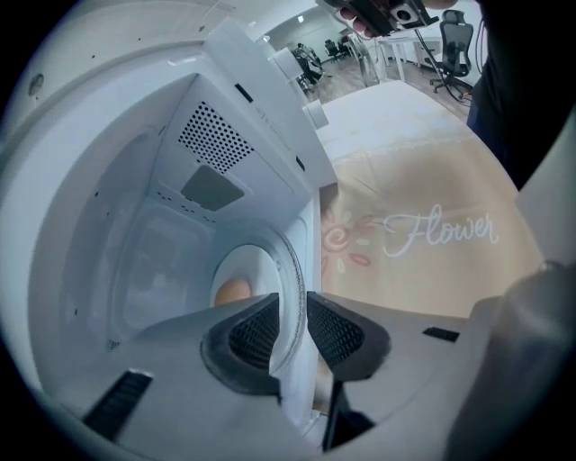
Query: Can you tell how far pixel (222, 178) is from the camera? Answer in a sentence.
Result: It's about 15.6 cm away.
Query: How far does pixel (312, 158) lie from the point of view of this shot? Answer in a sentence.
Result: It's roughly 16.8 cm from the lens.
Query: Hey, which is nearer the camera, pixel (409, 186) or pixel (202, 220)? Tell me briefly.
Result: Pixel (409, 186), it seems.
